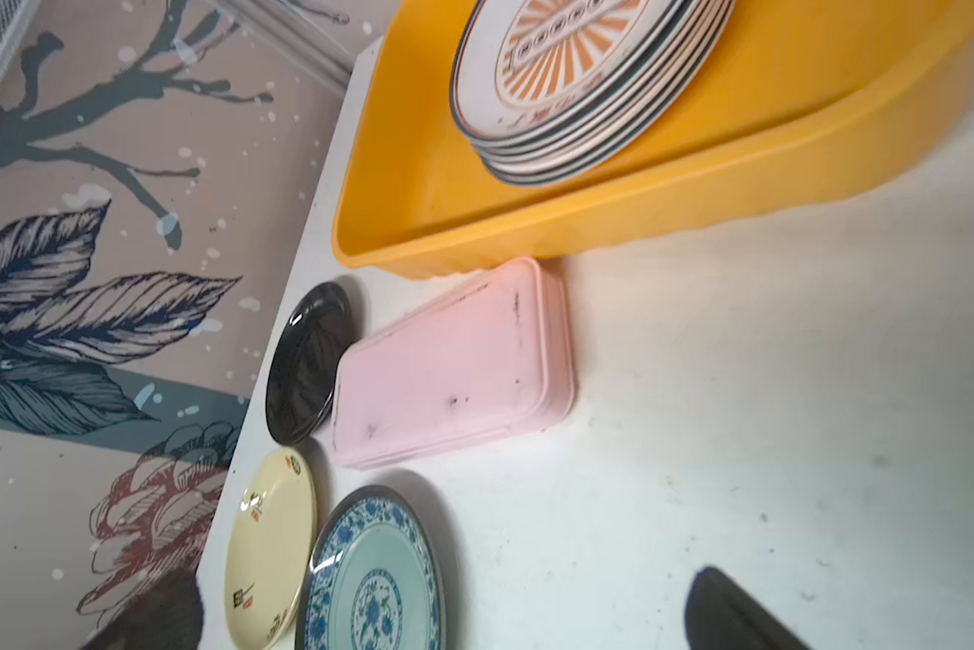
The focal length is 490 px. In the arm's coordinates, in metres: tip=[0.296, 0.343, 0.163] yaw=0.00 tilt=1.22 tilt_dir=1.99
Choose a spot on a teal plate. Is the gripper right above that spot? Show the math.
Teal plate: at (372, 627)
Spot straight below the gripper: (741, 614)
Error right in the picture ≈ -0.220 m
Error up in the picture ≈ 0.001 m
Picture right, in the arm's axes = (cos(yaw), sin(yaw)) = (cos(0.00), sin(0.00)) = (1.000, 0.000)
Picture up, in the arm's axes = (-sin(yaw), cos(yaw)) = (0.000, 1.000)
Move = error right × picture right + error up × picture up = -0.220 × (1.000, 0.000) + 0.001 × (0.000, 1.000) = (-0.220, 0.001) m
New position = tip + move = (0.296, 0.343) + (-0.220, 0.001) = (0.076, 0.344) m
Distance to move = √((-0.220)² + 0.001²) = 0.220 m
Lined up (within 0.02 m)? 0.220 ≥ 0.02, so no
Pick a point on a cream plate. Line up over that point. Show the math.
Cream plate: at (268, 552)
Spot straight below the gripper: (741, 614)
Error right in the picture ≈ -0.380 m
Error up in the picture ≈ 0.058 m
Picture right, in the arm's axes = (cos(yaw), sin(yaw)) = (cos(0.00), sin(0.00)) = (1.000, 0.000)
Picture up, in the arm's axes = (-sin(yaw), cos(yaw)) = (0.000, 1.000)
Move = error right × picture right + error up × picture up = -0.380 × (1.000, 0.000) + 0.058 × (0.000, 1.000) = (-0.380, 0.058) m
New position = tip + move = (0.296, 0.343) + (-0.380, 0.058) = (-0.084, 0.401) m
Distance to move = √((-0.380)² + 0.058²) = 0.384 m
Lined up before the move (within 0.02 m)? 0.384 ≥ 0.02, so no
